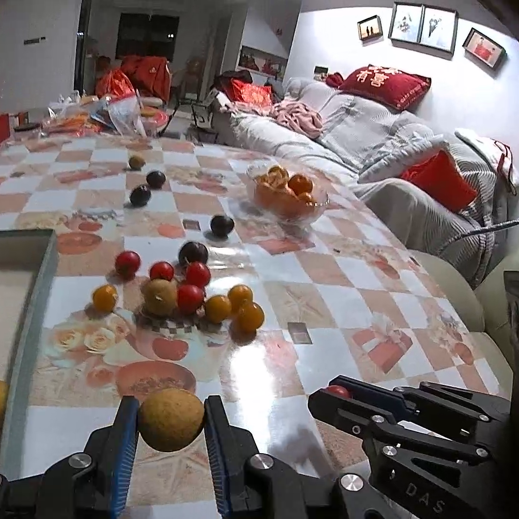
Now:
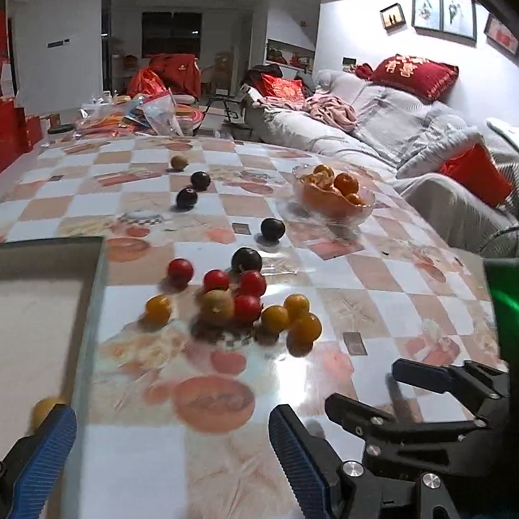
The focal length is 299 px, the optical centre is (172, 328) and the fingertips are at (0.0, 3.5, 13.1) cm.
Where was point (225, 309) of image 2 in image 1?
[167, 297]
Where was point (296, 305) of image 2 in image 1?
[239, 295]
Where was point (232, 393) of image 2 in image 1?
[173, 378]
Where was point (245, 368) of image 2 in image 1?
[186, 354]
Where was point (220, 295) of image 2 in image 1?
[163, 284]
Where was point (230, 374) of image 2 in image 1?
[172, 360]
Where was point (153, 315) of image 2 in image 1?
[99, 304]
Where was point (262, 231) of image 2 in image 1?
[211, 227]
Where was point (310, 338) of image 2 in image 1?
[253, 326]
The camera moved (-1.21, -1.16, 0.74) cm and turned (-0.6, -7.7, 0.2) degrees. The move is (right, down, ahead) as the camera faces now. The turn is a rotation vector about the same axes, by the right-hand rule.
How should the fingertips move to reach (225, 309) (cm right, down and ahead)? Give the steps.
Match in image 1: (167, 297)
Lens distortion: small
Without the rotation = (167, 297) rotated by (0.6, 7.7, -0.2) degrees = (207, 294)
Shift in x = 207 - 225 = -18 px
Pixels from centre = 207 - 172 = 35 px
Depth = (focal length * move right - pixels from centre * move ahead) / shift = (299 * (-1.21) - 35 * 0.74) / (-18) = (-361.79 - 25.9) / (-18) = -387.69 / (-18) = 21.5 cm
Right of the camera = (x - centre x) * depth / focal length = (225 - 172) * 21.5 / 299 = 3.8 cm
Down from the camera = (y - centre y) * depth / focal length = (309 - 328) * 21.5 / 299 = -1.4 cm
Offset = (right, down, depth) - fingertips = (3.8, -1.4, 21.5) - (0.0, 3.5, 13.1) = (3.8, -4.9, 8.4) cm
If I closed now, would that point be between the fingertips? no
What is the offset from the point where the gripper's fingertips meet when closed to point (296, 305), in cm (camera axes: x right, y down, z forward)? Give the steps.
Match in image 1: (239, 295)
Lens distortion: small
Without the rotation = (239, 295) rotated by (0.6, 7.7, -0.2) degrees = (283, 290)
Shift in y = 290 - 305 = -15 px
Pixels from centre = 290 - 328 = -38 px
Depth = (focal length * move down - pixels from centre * move ahead) / shift = (299 * (-1.16) - (-38) * 0.74) / (-15) = (-346.84 - (-28.12)) / (-15) = -318.72 / (-15) = 21.2 cm
Right of the camera: about 9.4 cm
Down from the camera: about -1.8 cm
Offset = (right, down, depth) - fingertips = (9.4, -1.8, 21.2) - (0.0, 3.5, 13.1) = (9.4, -5.3, 8.1) cm
If I closed now, would that point be between the fingertips? no
